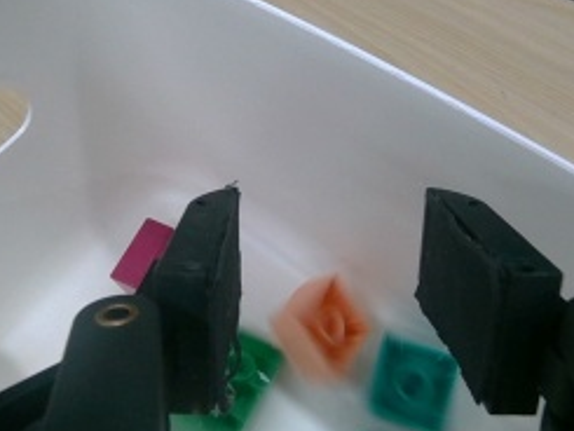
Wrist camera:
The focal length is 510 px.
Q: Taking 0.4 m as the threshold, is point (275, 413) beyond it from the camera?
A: no
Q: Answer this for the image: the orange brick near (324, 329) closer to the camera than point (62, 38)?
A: no
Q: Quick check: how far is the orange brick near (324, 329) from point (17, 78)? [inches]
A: roughly 6.2 in
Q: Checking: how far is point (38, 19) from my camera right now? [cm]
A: roughly 17.1 cm
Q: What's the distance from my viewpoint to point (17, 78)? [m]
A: roughly 0.179 m
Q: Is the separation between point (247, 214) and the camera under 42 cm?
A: yes
